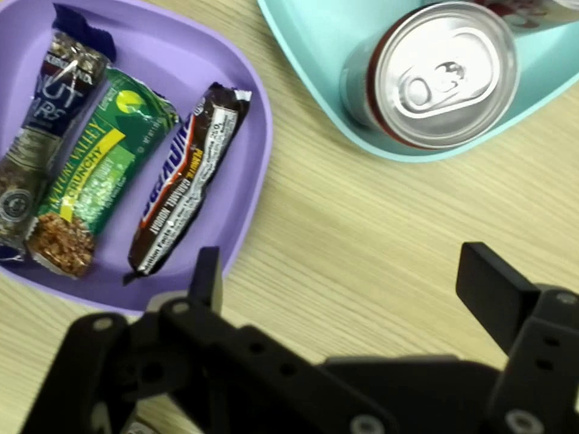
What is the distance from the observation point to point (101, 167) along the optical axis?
9.99 inches

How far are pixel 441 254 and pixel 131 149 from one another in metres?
0.210

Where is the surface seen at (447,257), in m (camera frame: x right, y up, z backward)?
(0.105, -0.027, -0.305)

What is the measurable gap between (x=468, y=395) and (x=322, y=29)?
0.231 meters

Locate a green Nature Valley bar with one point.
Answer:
[100, 172]

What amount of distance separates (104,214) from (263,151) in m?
0.105

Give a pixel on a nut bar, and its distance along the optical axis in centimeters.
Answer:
[29,144], 24.8 centimeters

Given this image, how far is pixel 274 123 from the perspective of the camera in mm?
278

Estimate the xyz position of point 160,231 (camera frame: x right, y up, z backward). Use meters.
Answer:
(-0.078, -0.009, -0.264)

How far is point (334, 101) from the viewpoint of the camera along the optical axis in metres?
0.265

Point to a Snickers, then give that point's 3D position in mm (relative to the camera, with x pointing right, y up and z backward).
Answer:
(187, 181), at (-60, 21, -258)

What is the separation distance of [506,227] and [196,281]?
24.2 centimetres

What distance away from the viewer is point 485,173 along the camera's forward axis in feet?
0.960

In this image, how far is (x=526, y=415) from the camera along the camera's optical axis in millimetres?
76

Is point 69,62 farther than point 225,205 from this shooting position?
No

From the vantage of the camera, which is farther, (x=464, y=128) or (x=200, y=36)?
(x=200, y=36)

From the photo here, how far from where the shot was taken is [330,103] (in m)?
0.259

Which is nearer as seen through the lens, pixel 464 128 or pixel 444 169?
pixel 464 128

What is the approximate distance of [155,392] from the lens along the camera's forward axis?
116 mm

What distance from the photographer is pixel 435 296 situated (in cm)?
31.1
